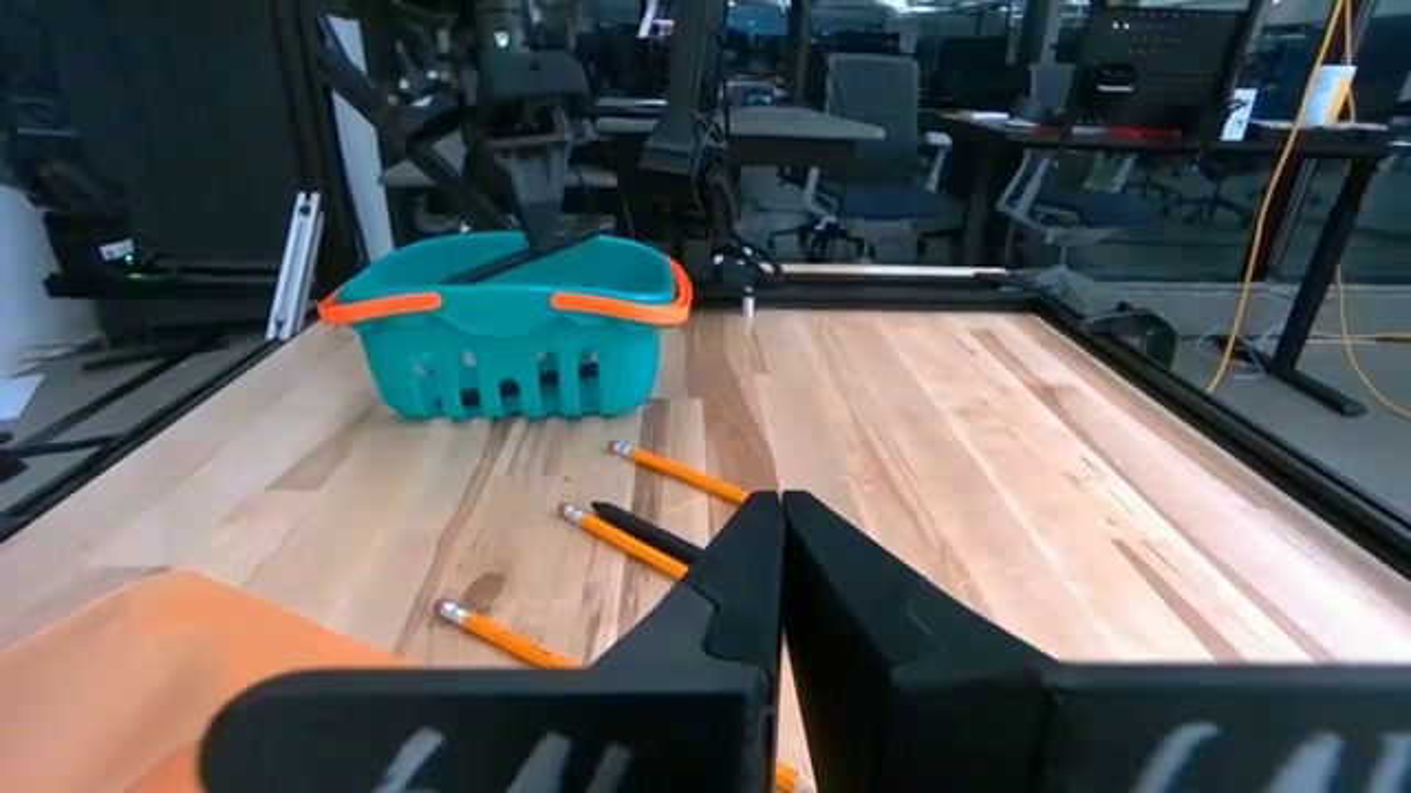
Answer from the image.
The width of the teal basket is 206 millimeters.
